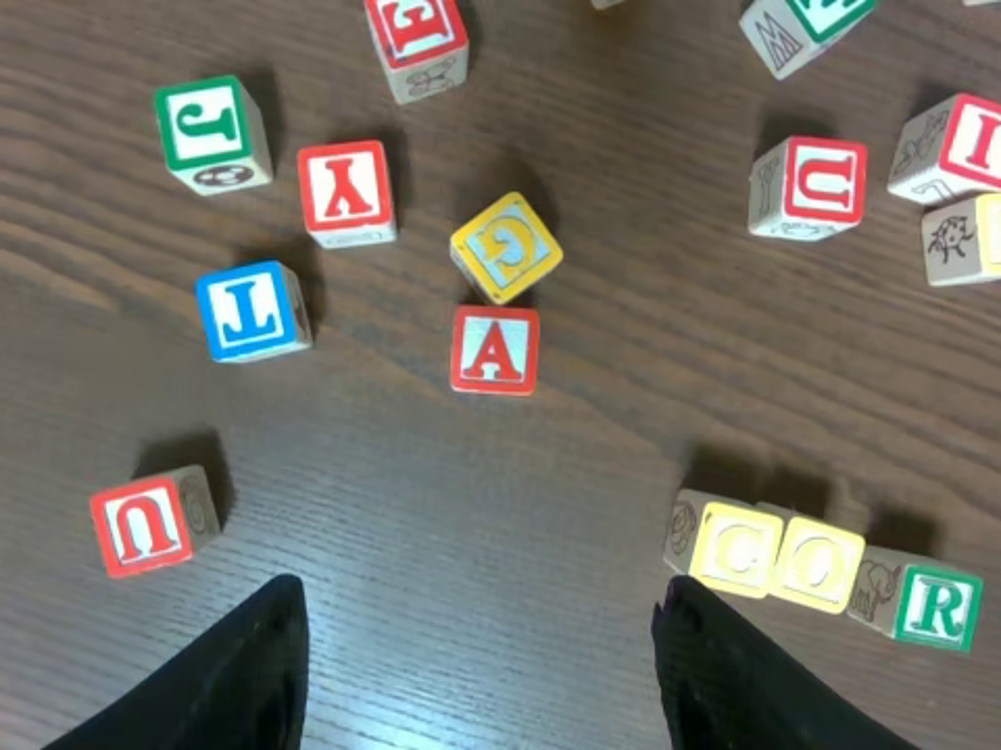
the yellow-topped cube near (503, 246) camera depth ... 239 millimetres
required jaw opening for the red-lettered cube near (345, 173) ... 31 millimetres
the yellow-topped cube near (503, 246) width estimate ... 32 millimetres
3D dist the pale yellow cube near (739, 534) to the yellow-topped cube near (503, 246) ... 133 millimetres
